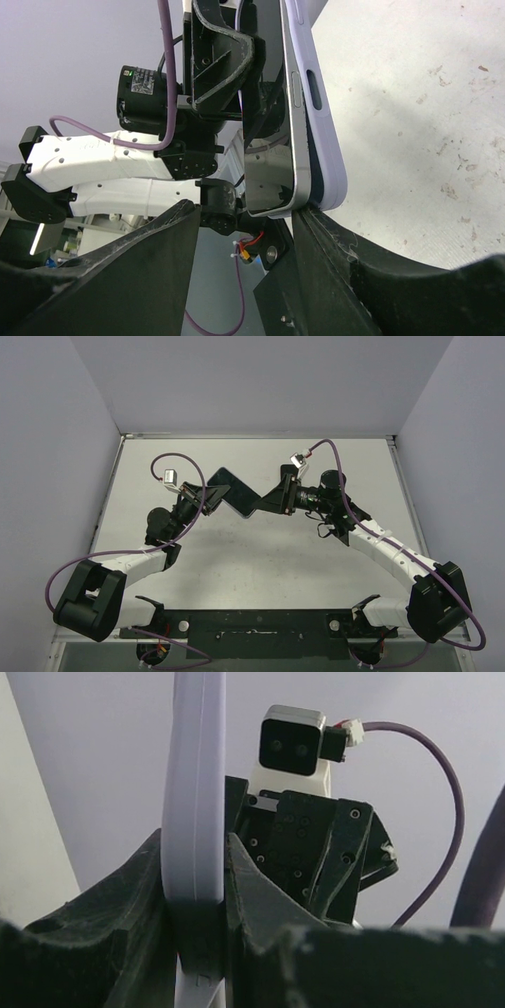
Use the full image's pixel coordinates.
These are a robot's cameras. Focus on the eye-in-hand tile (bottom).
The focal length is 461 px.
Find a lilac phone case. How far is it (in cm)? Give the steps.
Pixel: (194, 772)
Opposite edges: (161, 839), (224, 840)
Size in pixels = sqrt((224 - 161)^2 + (840 - 839)^2) = 63 px
Real size: about 1.3 cm
Distance = focal length * real size / size in pixels = 461 * 1.3 / 63 = 9.5 cm
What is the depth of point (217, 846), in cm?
9.3
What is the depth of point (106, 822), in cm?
82.8
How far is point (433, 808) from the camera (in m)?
0.848
